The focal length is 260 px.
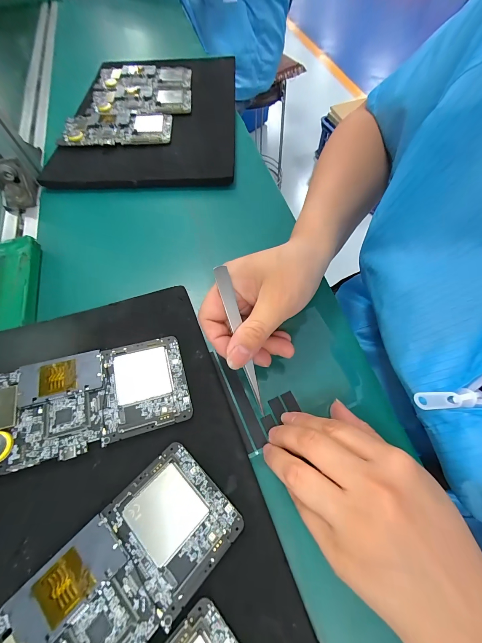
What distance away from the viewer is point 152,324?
0.24m

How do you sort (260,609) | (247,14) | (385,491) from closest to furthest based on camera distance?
(385,491), (260,609), (247,14)

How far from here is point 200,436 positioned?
0.20 metres

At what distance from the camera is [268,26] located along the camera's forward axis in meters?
0.73

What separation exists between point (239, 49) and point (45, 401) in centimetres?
100.0

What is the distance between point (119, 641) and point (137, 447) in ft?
0.31

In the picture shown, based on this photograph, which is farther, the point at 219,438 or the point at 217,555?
the point at 219,438

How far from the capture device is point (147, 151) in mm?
356

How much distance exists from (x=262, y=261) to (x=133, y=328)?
13.3 cm

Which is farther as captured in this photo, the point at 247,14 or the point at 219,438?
the point at 247,14

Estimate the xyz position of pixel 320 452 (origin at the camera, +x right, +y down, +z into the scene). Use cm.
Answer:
(4.7, 7.8, 15.6)

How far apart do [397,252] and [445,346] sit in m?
0.08

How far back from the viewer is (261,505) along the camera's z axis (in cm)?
18.3

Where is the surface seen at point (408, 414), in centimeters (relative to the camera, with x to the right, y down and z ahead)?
(15.7, 8.7, 24.4)

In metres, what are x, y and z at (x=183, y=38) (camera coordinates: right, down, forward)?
(-0.142, -0.704, 0.650)

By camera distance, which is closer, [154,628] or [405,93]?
[154,628]

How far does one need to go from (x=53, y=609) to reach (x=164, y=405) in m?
0.12

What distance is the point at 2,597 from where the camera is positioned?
0.15 meters

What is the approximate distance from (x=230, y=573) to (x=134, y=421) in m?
0.12

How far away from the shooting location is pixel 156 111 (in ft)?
1.26

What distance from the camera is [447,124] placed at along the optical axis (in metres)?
0.16

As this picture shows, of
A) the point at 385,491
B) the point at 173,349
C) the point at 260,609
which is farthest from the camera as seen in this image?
the point at 173,349

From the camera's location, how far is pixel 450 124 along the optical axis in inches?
6.31
